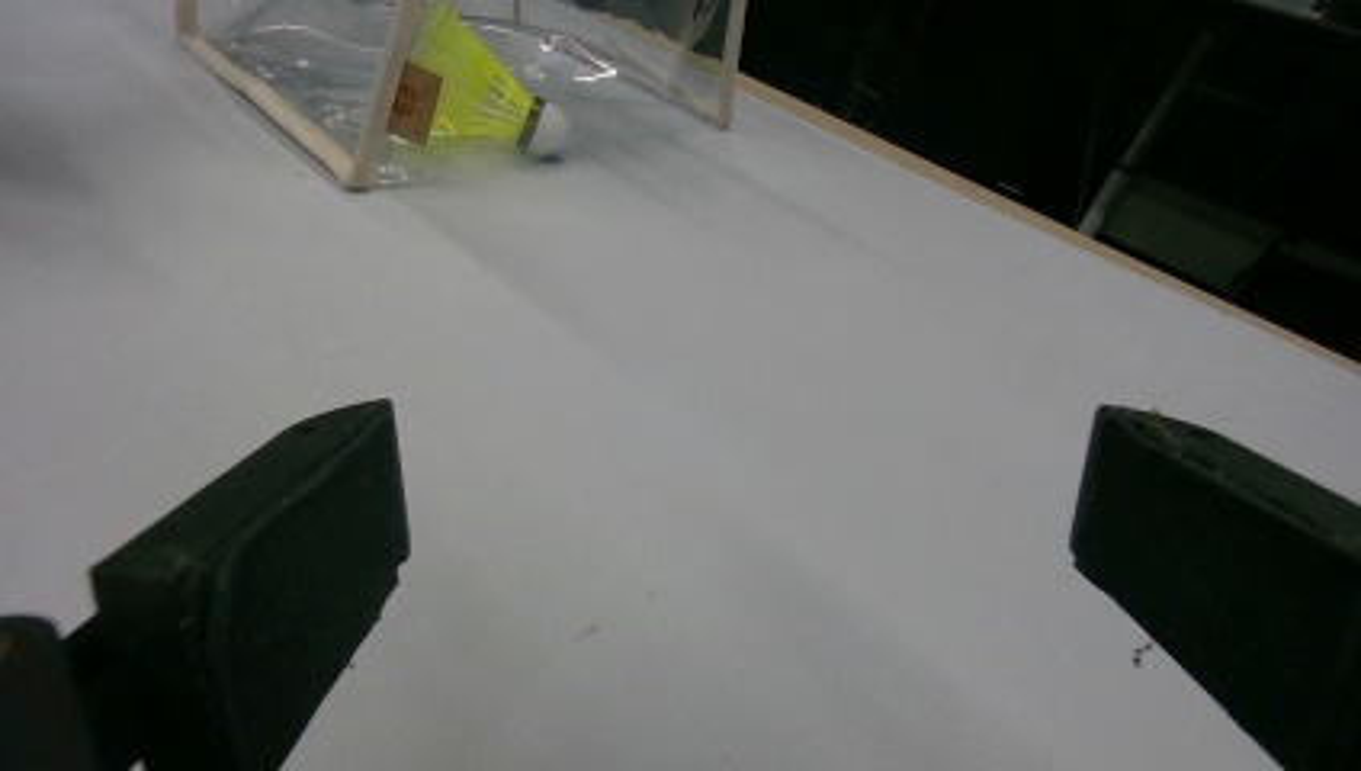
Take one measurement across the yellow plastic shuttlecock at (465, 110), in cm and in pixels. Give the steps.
Real span ≈ 4.9 cm
Edge pixels: (439, 139), (505, 68)
Span in the image = √((505 - 439)² + (139 - 68)²) = 97 px
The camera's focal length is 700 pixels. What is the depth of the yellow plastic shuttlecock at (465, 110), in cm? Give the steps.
Distance from the camera = focal length × real span / span in the image = 700 × 4.9 / 97 = 35.4 cm
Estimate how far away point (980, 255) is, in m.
0.377
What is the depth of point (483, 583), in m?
0.175
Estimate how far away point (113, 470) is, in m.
0.178
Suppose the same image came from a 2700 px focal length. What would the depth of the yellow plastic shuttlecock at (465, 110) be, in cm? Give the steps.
Distance from the camera = focal length × real span / span in the image = 2700 × 4.9 / 97 = 136.4 cm
